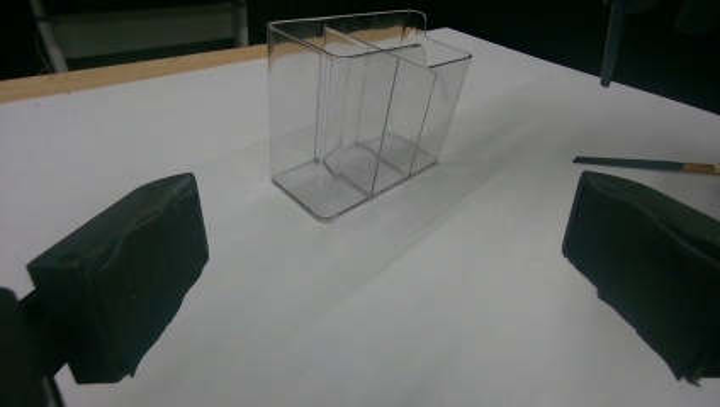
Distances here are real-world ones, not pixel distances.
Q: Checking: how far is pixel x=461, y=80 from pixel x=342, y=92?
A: Roughly 11.4 centimeters.
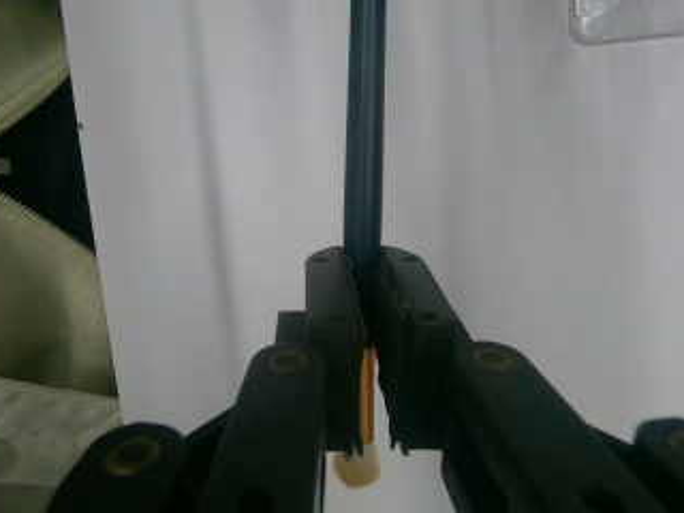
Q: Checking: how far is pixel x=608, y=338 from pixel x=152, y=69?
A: Roughly 25.7 centimeters.
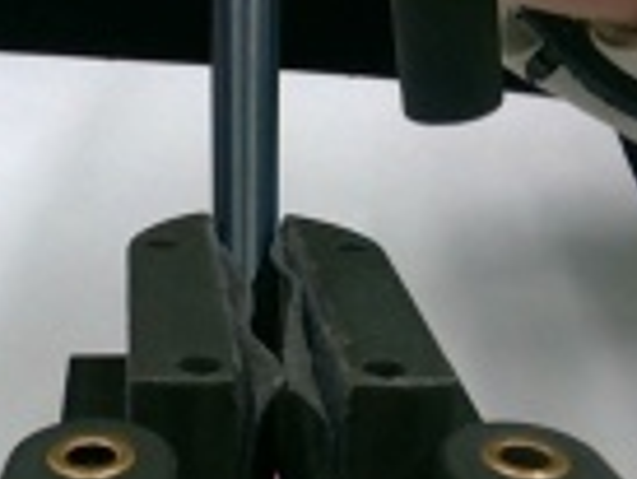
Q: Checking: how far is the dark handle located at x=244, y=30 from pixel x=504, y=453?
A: Roughly 5.5 centimeters.
